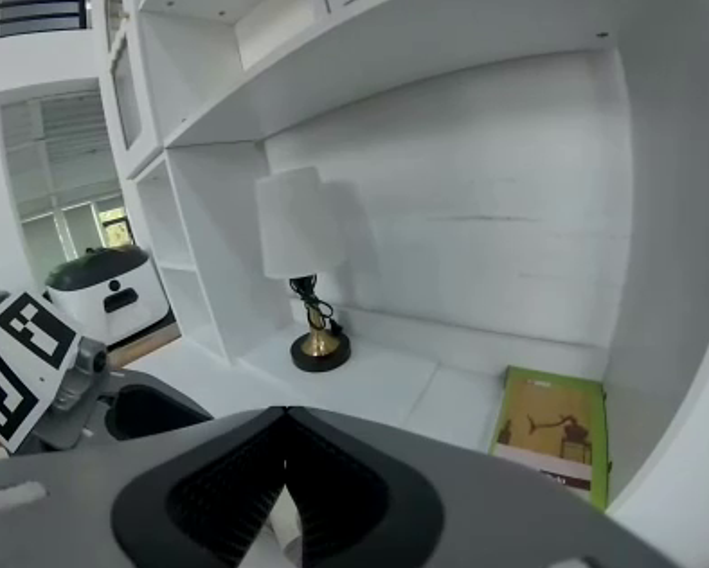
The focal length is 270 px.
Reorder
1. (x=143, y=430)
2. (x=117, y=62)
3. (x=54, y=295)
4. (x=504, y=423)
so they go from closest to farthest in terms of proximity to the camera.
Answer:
(x=143, y=430), (x=504, y=423), (x=117, y=62), (x=54, y=295)

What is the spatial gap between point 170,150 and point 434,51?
46.6cm

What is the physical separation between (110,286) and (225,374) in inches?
33.93

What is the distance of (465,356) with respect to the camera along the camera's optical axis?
49.5 cm

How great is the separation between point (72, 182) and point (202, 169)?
164.73 inches

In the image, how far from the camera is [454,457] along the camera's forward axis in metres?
0.07

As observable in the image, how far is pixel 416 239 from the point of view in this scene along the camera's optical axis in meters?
0.49

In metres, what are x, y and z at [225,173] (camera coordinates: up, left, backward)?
(0.241, 0.268, -0.512)

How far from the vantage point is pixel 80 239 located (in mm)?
2940

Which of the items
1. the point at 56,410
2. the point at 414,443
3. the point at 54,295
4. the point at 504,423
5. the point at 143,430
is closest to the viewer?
the point at 414,443

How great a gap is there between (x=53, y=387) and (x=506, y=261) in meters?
0.54

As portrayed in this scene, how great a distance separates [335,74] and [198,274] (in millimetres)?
434

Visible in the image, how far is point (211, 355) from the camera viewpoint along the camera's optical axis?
2.056 ft

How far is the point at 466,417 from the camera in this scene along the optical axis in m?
0.40

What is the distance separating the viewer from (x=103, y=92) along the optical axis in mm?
1110

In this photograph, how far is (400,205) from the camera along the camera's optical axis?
485 mm

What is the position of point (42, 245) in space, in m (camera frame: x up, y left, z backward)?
(0.582, 4.550, -2.384)

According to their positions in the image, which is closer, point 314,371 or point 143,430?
point 143,430

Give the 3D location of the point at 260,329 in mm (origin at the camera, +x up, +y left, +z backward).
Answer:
(-115, 230, -637)

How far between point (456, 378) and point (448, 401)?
0.194ft

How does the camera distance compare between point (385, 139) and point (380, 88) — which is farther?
point (385, 139)

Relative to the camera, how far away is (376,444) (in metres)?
0.08

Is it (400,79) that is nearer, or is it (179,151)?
(400,79)
